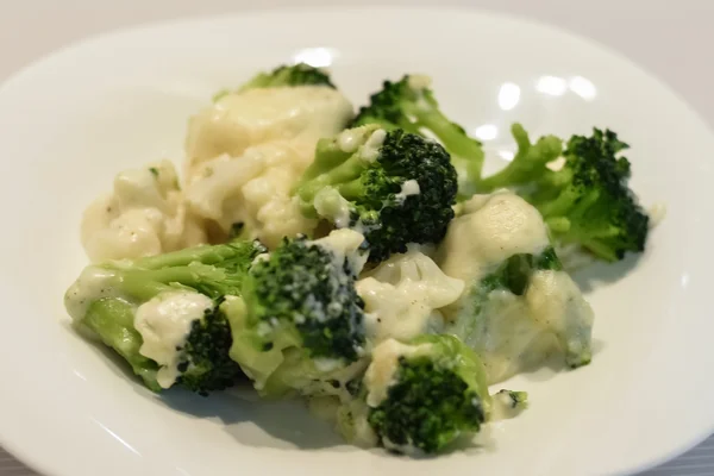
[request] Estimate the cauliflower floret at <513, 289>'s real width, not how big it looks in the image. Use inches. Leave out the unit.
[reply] 1.5
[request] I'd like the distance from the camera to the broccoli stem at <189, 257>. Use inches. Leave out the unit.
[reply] 13.9
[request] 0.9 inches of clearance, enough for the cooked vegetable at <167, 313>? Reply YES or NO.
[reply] NO
